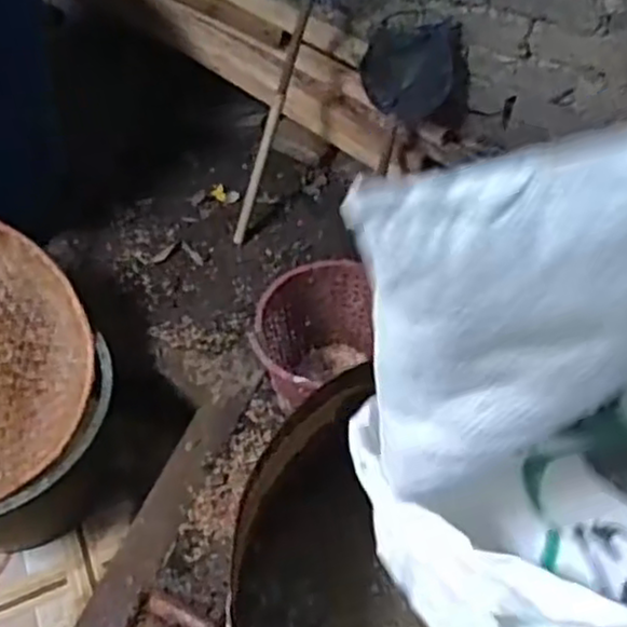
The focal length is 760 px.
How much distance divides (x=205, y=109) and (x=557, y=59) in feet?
3.046

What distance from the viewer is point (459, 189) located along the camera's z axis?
0.345 meters

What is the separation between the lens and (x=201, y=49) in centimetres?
191.6

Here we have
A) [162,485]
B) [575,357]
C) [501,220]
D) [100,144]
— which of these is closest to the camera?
[501,220]

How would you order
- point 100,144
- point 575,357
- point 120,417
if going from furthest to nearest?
point 100,144, point 120,417, point 575,357

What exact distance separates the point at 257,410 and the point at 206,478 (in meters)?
0.176

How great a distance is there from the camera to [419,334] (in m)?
0.417

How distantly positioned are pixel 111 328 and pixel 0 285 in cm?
34.3

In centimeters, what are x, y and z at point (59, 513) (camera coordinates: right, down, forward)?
(-52.1, 41.0, 155.1)

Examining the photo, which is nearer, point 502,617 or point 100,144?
point 502,617

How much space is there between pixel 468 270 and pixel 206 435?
4.088ft

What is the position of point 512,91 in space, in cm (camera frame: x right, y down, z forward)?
(44.5, -49.8, 169.3)

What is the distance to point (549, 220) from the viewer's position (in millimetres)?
348

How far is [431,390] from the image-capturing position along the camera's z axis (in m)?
0.474

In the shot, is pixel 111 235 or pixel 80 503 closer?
pixel 80 503

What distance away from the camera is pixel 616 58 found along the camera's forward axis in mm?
1552

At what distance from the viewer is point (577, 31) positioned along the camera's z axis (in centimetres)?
154.6

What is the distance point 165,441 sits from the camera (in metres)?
1.766

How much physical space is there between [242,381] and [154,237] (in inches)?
18.30

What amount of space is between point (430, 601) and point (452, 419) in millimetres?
278

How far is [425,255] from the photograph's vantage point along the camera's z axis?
355mm

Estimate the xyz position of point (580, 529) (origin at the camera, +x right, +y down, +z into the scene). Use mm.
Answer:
(235, 191, 672)

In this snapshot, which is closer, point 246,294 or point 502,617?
point 502,617
